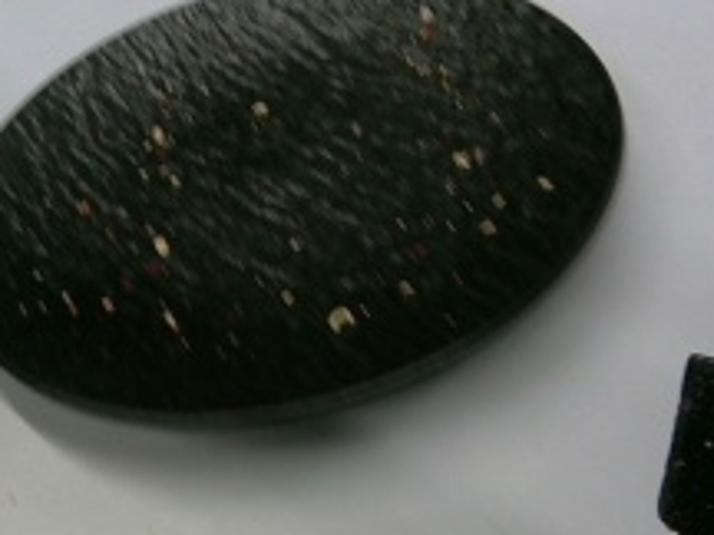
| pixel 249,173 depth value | 9.4 inches |
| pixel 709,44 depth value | 10.4 inches |
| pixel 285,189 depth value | 9.1 inches |
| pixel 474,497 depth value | 6.6 inches |
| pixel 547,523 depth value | 6.4 inches |
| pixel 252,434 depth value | 7.3 inches |
